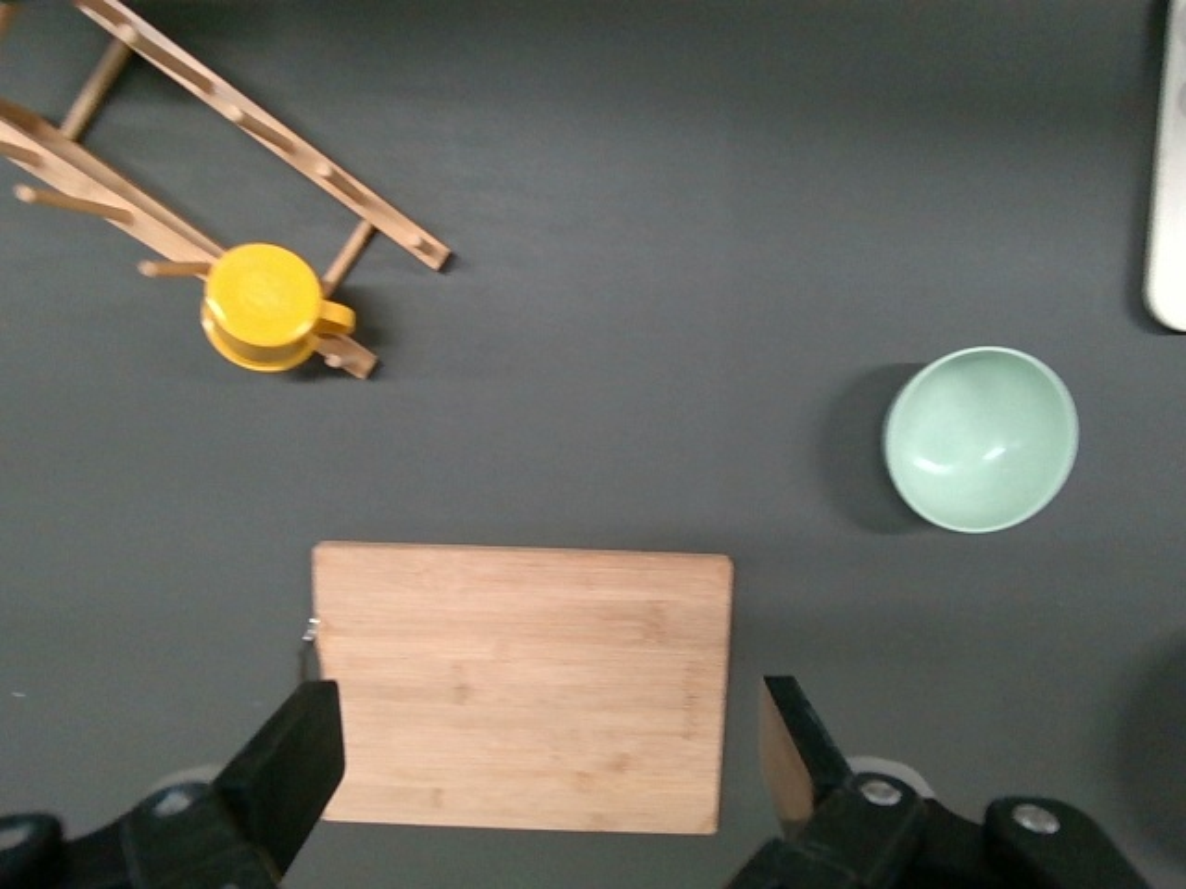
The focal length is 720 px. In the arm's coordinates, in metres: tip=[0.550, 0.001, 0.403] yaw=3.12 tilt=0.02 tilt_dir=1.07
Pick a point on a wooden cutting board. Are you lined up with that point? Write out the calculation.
Wooden cutting board: at (525, 686)
Where the gripper would land: (591, 474)
Error right in the picture ~ -0.057 m
Error up in the picture ~ -0.171 m
Picture right, in the arm's axes = (cos(yaw), sin(yaw)) = (cos(3.12), sin(3.12)) = (-1.000, 0.022)
Picture up, in the arm's axes = (-sin(yaw), cos(yaw)) = (-0.022, -1.000)
Move = error right * picture right + error up * picture up = -0.057 * (-1.000, 0.022) + (-0.171) * (-0.022, -1.000) = (0.061, 0.170) m
Target = tip + move = (0.550, 0.001) + (0.061, 0.170) = (0.611, 0.171) m
Length of the move = sqrt(0.061**2 + 0.170**2) = 0.181 m
Lined up (within 0.02 m)? 0.181 >= 0.02, so no
